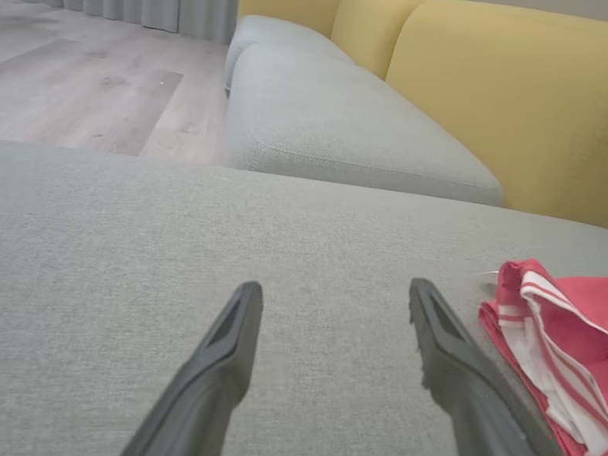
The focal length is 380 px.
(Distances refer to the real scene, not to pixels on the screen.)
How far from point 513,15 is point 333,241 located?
0.987 meters

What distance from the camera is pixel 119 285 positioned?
248 millimetres

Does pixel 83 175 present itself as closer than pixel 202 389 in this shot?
No

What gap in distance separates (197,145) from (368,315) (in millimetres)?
1323

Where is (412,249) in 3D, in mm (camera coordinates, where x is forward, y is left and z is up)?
(353, -103, -21)

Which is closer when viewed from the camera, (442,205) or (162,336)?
(162,336)

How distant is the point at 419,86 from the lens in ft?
4.350

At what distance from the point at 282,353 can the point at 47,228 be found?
19.6cm

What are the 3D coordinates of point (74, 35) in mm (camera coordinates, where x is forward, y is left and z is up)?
(2553, 1443, 1211)

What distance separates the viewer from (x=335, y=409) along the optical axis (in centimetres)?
20.3

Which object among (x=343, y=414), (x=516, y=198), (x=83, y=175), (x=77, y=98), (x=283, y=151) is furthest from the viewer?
(x=77, y=98)

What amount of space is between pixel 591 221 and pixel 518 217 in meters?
0.355

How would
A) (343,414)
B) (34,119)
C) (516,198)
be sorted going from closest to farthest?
(343,414) < (516,198) < (34,119)

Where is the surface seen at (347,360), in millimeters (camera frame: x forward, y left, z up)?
(230, -27, -83)

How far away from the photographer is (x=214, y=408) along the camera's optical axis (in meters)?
0.072

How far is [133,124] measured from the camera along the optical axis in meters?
1.500

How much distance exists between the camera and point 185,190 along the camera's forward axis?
37.6 cm

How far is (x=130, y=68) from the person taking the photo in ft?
6.982

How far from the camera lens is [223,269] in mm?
279

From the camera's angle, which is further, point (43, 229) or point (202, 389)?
point (43, 229)

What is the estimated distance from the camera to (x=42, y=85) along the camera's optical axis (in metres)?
1.655

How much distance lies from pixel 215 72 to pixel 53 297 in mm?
2531
